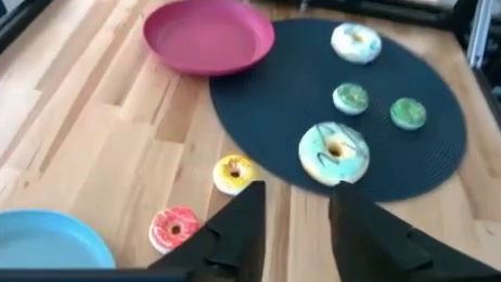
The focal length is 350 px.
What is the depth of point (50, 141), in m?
0.40
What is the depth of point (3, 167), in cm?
36.7
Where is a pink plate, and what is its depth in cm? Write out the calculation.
Location: (207, 34)
Endpoints: (145, 36), (273, 36)
Size in pixels = 273 - 145 = 128 px
Actual size ≈ 19.5 cm
Distance = focal length * actual size / size in pixels = 350 * 19.5 / 128 = 53.3 cm
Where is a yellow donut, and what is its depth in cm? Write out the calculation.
Location: (233, 169)
Endpoints: (217, 186), (249, 160)
Size in pixels = sqrt((249 - 217)^2 + (186 - 160)^2) = 41 px
Actual size ≈ 4.7 cm
Distance = focal length * actual size / size in pixels = 350 * 4.7 / 41 = 40.1 cm
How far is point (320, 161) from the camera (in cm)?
40.3
